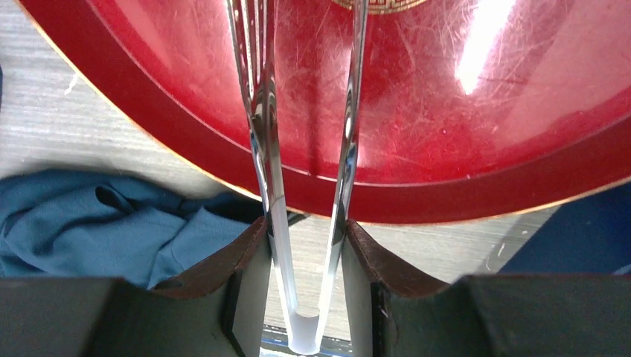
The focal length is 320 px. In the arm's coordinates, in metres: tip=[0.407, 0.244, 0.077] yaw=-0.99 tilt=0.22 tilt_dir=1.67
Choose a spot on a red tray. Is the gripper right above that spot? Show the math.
Red tray: pixel (495, 123)
Where the gripper would land: (325, 143)
Gap right in the image ≈ 0.086 m
Gap up in the image ≈ 0.027 m
Image right, in the arm's axes = (cos(yaw), sin(yaw)) = (cos(-0.99), sin(-0.99)) = (0.549, -0.836)
Image up, in the arm's axes = (-sin(yaw), cos(yaw)) = (0.836, 0.549)
Move = gap right × image right + gap up × image up = 0.086 × (0.549, -0.836) + 0.027 × (0.836, 0.549) = (0.070, -0.057) m
Goal = tip + move = (0.407, 0.244) + (0.070, -0.057) = (0.477, 0.187) m
Distance to move = √(0.070² + (-0.057)²) = 0.090 m
Lined up (within 0.02 m)? 0.090 ≥ 0.02, so no
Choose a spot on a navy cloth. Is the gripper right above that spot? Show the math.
Navy cloth: pixel (93, 224)
Where the gripper would land: (325, 143)
Gap right in the image ≈ -0.180 m
Gap up in the image ≈ -0.085 m
Image right, in the arm's axes = (cos(yaw), sin(yaw)) = (cos(-0.99), sin(-0.99)) = (0.549, -0.836)
Image up, in the arm's axes = (-sin(yaw), cos(yaw)) = (0.836, 0.549)
Move = gap right × image right + gap up × image up = -0.180 × (0.549, -0.836) + (-0.085) × (0.836, 0.549) = (-0.170, 0.104) m
Goal = tip + move = (0.407, 0.244) + (-0.170, 0.104) = (0.237, 0.348) m
Distance to move = √((-0.170)² + 0.104²) = 0.199 m
Lined up (within 0.02 m)? 0.199 ≥ 0.02, so no
